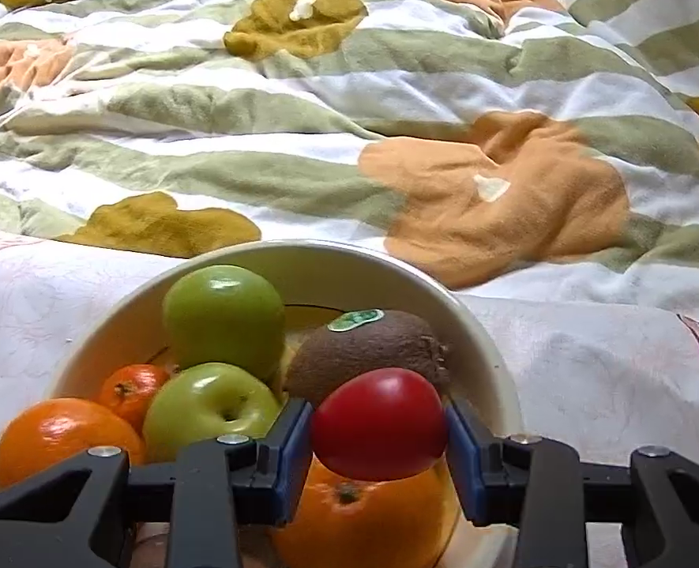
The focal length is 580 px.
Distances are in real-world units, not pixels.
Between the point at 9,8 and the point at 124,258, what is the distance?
1253 millimetres

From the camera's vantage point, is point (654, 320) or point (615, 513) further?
point (654, 320)

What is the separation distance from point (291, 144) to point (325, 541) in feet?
1.806

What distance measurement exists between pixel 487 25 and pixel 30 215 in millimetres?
697

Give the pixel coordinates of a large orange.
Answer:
(62,441)

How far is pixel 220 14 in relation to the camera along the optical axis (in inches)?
36.72

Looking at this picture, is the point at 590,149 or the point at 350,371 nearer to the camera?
the point at 350,371

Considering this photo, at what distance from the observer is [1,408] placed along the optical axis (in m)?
0.278

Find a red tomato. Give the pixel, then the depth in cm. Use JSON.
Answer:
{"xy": [378, 433], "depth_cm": 13.0}

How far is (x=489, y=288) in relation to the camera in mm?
519

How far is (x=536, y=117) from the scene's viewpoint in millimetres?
637

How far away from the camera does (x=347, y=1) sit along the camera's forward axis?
80.4 centimetres

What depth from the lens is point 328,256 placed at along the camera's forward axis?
0.878 ft

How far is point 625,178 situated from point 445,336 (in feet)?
1.351

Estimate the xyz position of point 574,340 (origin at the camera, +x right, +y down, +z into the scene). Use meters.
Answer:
(0.103, 0.026, 0.256)

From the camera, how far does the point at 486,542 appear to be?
0.174m

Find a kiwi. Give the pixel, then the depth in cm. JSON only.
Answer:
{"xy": [366, 346], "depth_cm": 21.5}

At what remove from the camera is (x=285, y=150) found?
0.658m

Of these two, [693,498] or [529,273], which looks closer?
[693,498]

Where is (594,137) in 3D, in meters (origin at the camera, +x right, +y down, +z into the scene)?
(0.264, -0.159, 0.586)

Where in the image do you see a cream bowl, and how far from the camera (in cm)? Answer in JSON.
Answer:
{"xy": [493, 358], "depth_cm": 21.6}
